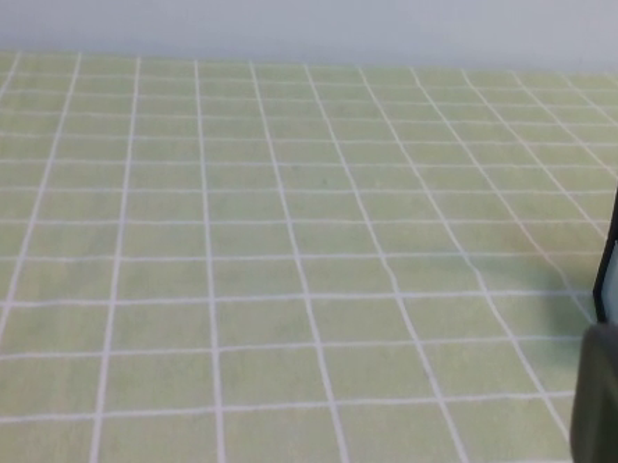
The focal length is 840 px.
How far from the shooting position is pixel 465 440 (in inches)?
16.11

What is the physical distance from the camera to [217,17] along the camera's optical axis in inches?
30.85

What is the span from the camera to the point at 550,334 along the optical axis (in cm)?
48.6

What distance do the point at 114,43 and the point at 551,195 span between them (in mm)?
425

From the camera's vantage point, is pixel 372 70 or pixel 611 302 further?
pixel 372 70

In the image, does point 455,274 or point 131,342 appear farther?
point 455,274

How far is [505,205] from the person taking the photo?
618 mm

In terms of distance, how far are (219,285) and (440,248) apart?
0.154 m

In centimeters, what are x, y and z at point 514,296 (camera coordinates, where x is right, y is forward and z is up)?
(12.6, 51.6, -4.0)

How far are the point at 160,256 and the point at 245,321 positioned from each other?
0.083m

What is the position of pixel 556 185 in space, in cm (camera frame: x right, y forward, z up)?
(19.2, 65.0, 3.6)

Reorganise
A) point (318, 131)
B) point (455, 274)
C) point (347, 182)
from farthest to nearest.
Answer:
1. point (318, 131)
2. point (347, 182)
3. point (455, 274)

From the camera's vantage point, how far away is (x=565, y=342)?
479 mm

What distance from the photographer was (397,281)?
0.520 metres

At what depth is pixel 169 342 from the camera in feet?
1.493

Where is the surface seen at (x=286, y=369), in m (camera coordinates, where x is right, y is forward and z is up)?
(-0.012, 0.444, -0.072)

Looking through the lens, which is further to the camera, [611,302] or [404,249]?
[404,249]

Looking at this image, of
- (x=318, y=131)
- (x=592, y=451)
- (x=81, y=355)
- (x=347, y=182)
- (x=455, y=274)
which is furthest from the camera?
(x=318, y=131)

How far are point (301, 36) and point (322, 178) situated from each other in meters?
0.228

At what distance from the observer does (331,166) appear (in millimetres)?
649

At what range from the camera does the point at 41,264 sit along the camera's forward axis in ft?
1.665

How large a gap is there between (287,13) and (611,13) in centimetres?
31.9

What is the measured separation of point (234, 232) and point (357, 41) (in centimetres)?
33.1
